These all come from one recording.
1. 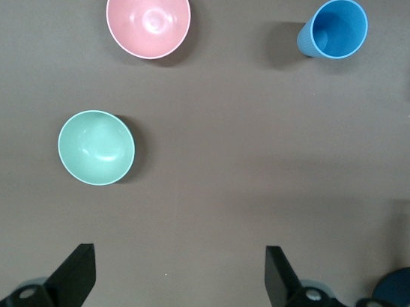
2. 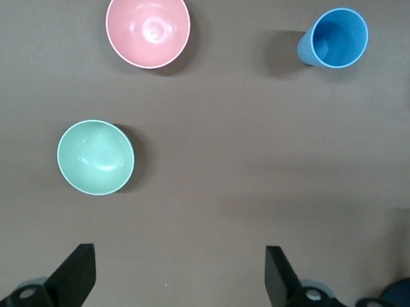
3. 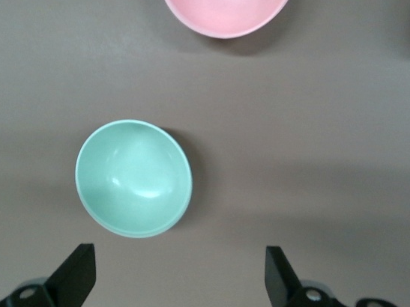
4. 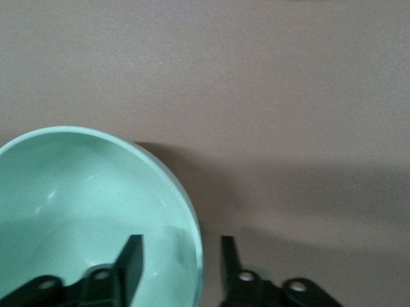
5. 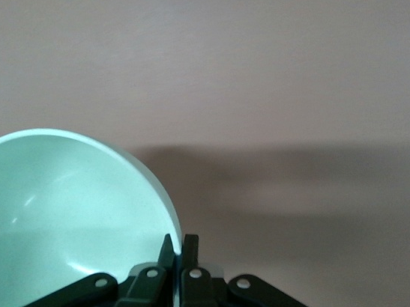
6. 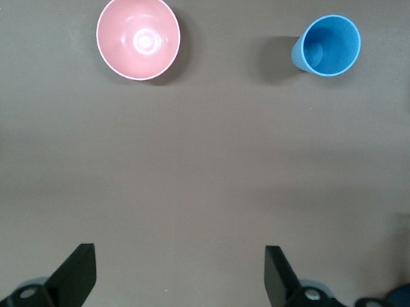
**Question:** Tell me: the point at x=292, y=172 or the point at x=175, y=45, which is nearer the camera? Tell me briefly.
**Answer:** Looks like the point at x=175, y=45.

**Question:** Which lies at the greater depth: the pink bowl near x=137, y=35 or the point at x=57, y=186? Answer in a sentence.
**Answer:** The point at x=57, y=186 is farther.

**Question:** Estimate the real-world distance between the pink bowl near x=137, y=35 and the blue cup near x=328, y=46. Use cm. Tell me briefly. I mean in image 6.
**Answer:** Approximately 32.2 centimetres.

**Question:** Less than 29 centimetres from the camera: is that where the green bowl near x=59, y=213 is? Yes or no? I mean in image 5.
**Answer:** yes

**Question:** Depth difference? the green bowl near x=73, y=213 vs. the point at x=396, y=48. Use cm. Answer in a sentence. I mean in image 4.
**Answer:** My estimate is 3.3 centimetres.

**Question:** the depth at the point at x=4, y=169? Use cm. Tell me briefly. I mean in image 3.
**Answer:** 40.2 centimetres from the camera.

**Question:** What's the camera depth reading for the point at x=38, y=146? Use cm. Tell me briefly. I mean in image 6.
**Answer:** Maybe 55.7 centimetres.

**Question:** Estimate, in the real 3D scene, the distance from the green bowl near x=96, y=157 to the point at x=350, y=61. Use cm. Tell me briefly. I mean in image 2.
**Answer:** Around 46.3 centimetres.

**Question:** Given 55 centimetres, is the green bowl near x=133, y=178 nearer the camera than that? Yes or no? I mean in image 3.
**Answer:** yes

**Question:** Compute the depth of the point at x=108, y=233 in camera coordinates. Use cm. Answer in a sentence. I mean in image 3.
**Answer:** It's about 40.3 centimetres away.

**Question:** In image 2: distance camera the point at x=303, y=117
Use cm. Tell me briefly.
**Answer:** Somewhere near 53.9 centimetres.

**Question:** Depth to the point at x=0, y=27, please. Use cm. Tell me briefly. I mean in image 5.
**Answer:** 25.5 centimetres, roughly.

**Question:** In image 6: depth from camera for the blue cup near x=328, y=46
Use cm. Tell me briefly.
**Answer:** Looks like 47.6 centimetres.

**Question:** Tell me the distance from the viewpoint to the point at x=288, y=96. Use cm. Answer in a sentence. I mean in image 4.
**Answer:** The point at x=288, y=96 sits about 17.4 centimetres away.

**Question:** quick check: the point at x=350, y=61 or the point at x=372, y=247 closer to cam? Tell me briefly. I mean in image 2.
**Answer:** Should be the point at x=350, y=61.

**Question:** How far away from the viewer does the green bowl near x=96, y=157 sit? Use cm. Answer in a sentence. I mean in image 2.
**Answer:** That's 54.9 centimetres.

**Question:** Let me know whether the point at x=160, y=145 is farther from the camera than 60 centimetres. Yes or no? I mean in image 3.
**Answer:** no

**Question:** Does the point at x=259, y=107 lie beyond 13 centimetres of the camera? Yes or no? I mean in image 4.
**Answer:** yes

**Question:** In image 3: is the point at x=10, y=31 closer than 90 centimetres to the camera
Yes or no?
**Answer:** yes

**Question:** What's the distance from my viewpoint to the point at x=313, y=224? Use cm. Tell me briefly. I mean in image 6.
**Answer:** About 57.6 centimetres.

